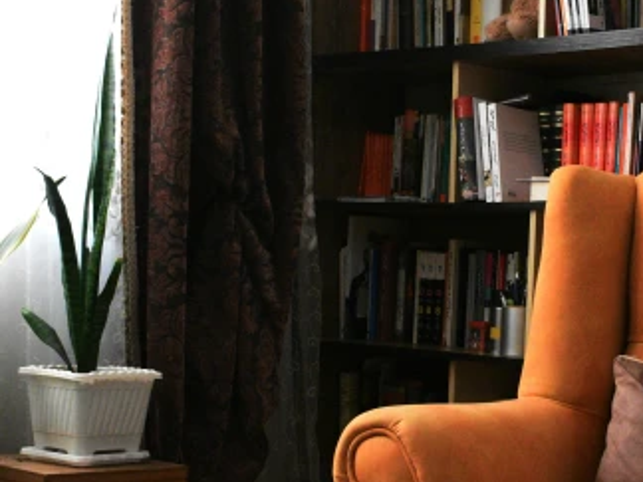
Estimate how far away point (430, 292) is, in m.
3.773
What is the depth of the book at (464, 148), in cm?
360.7
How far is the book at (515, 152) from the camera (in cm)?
356.2
